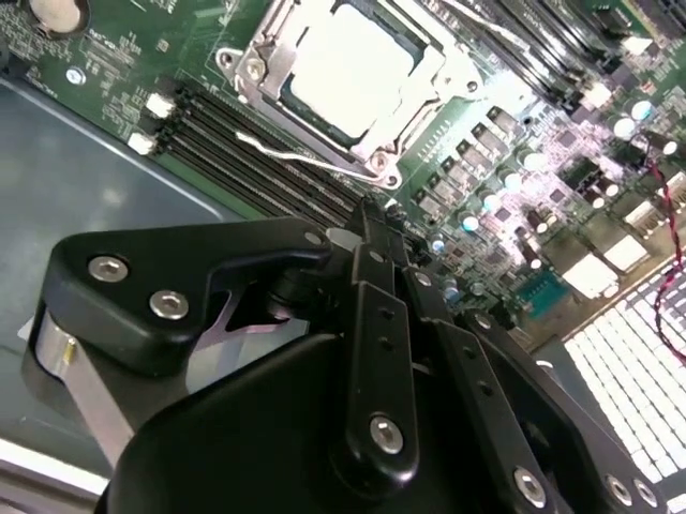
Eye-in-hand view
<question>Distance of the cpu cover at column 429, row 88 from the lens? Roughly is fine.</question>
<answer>About 19 centimetres.</answer>
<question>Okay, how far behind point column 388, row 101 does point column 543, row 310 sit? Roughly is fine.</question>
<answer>About 5 centimetres.</answer>
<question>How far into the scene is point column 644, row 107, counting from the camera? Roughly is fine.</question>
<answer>About 18 centimetres.</answer>
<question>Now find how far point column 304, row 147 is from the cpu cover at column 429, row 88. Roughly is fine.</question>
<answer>About 6 centimetres.</answer>
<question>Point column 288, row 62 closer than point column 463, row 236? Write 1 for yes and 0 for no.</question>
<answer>1</answer>
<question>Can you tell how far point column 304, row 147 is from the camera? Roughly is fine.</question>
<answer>About 20 centimetres.</answer>
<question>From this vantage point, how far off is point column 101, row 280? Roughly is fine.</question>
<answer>About 7 centimetres.</answer>
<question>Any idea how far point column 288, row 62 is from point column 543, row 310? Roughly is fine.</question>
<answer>About 19 centimetres.</answer>
